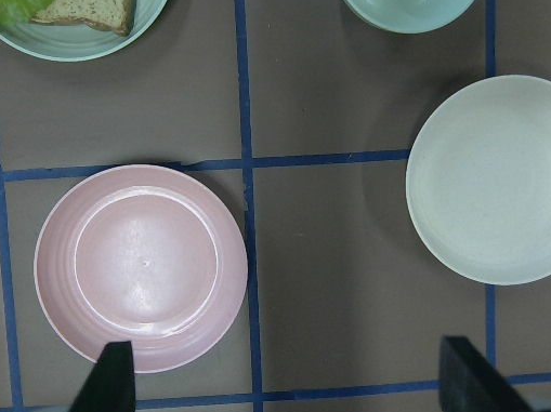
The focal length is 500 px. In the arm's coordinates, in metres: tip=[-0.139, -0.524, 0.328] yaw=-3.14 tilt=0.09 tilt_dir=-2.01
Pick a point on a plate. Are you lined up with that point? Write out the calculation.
Plate: pixel (497, 176)
Spot straight below the gripper: (247, 216)
Offset right in the image ≈ 0.247 m
Offset up in the image ≈ 0.036 m
Image right, in the arm's axes = (cos(yaw), sin(yaw)) = (cos(-3.14), sin(-3.14)) = (-1.000, -0.002)
Image up, in the arm's axes = (-sin(yaw), cos(yaw)) = (0.002, -1.000)
Move = offset right × image right + offset up × image up = 0.247 × (-1.000, -0.002) + 0.036 × (0.002, -1.000) = (-0.247, -0.036) m
New position = tip + move = (-0.139, -0.524) + (-0.247, -0.036) = (-0.386, -0.560) m
Distance to move = √((-0.247)² + (-0.036)²) = 0.250 m
Lined up (within 0.02 m)? 0.250 ≥ 0.02, so no
